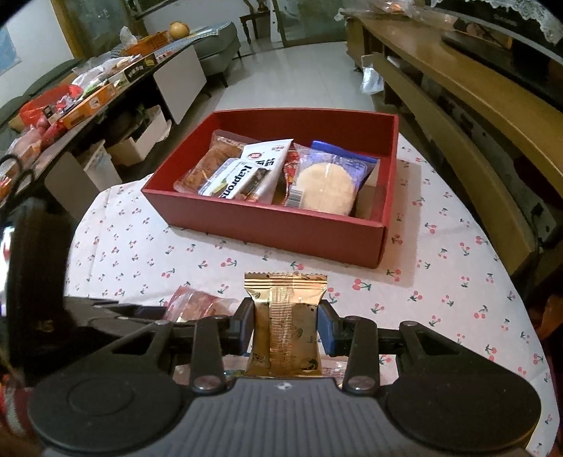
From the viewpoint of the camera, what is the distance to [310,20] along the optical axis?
1782mm

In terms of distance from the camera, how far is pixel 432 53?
1.049ft

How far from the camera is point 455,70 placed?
0.26 meters

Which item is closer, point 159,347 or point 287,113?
point 159,347

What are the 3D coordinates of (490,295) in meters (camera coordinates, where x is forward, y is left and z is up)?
(0.201, -0.207, -0.052)

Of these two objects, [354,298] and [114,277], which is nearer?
[354,298]

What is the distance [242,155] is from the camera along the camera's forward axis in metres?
0.34

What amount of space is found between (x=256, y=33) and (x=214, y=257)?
3350 millimetres

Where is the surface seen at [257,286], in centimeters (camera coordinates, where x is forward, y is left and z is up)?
(14.3, 1.5, -2.3)

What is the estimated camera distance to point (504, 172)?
238 millimetres

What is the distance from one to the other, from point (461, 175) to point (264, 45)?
2717 mm

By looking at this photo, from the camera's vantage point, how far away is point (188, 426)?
0.04m

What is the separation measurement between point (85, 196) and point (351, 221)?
2.018 ft

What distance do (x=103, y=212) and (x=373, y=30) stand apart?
758mm

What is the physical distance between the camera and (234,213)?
25.2cm

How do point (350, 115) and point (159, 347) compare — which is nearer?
point (159, 347)

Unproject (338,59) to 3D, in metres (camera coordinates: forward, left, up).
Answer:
(1.460, -0.370, 1.274)

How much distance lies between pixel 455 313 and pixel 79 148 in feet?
3.21

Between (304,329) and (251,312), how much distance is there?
0.03m

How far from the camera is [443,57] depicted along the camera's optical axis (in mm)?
305

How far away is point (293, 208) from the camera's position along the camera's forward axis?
22.0 cm

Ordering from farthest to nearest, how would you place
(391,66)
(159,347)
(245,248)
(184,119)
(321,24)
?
(321,24) → (184,119) → (391,66) → (245,248) → (159,347)

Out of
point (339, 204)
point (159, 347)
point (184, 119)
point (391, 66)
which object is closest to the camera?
point (159, 347)
